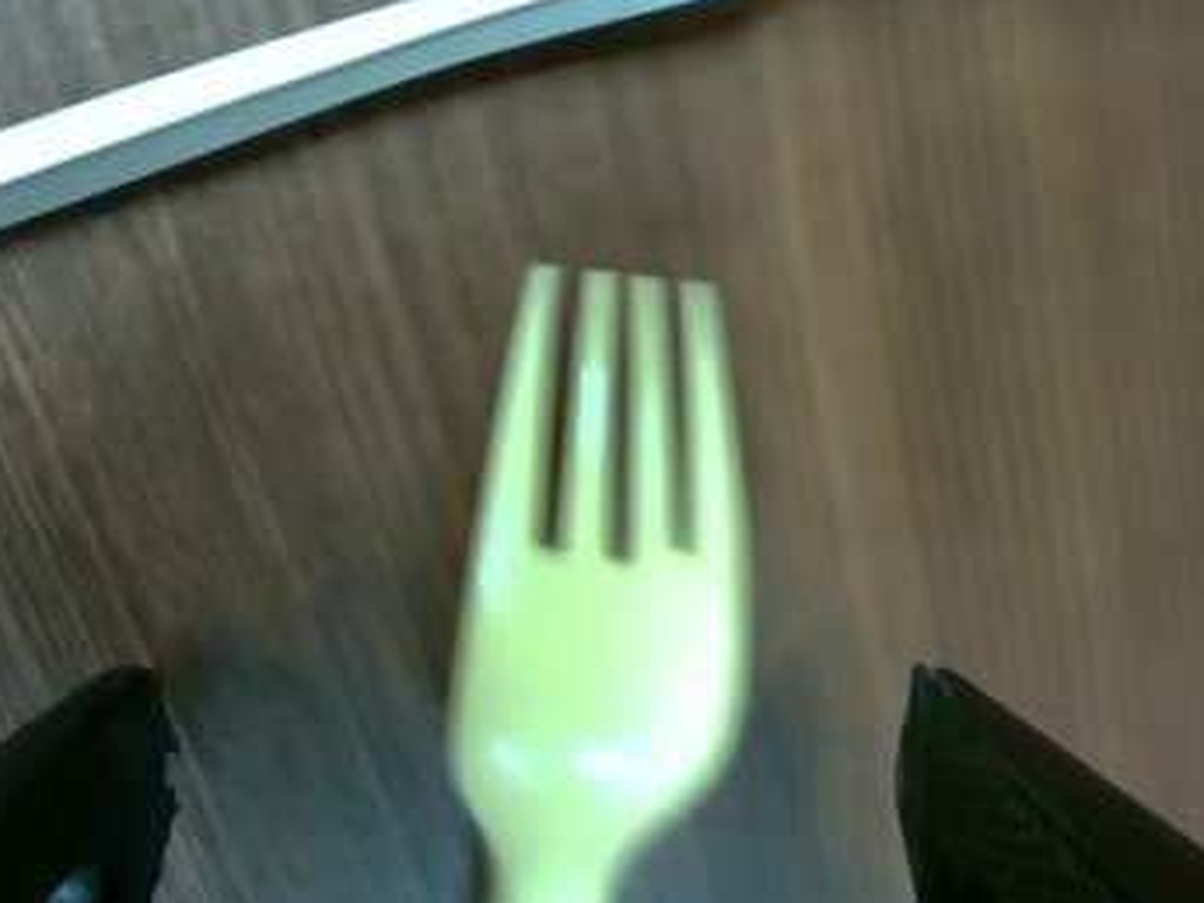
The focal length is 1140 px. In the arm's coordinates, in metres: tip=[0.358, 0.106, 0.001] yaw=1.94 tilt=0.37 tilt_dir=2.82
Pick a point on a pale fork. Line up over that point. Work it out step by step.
Pale fork: at (603, 603)
Going straight down, the gripper lands at: (506, 677)
Gap right in the picture ≈ 0.009 m
Gap up in the picture ≈ 0.006 m
Picture right, in the arm's axes = (cos(yaw), sin(yaw)) = (cos(1.94), sin(1.94)) = (-0.361, 0.933)
Picture up, in the arm's axes = (-sin(yaw), cos(yaw)) = (-0.933, -0.361)
Move = gap right × picture right + gap up × picture up = 0.009 × (-0.361, 0.933) + 0.006 × (-0.933, -0.361) = (-0.009, 0.006) m
New position = tip + move = (0.358, 0.106) + (-0.009, 0.006) = (0.349, 0.112) m
Distance to move = √((-0.009)² + 0.006²) = 0.011 m
Lined up to begin with (within 0.02 m)? 0.011 < 0.02, so yes
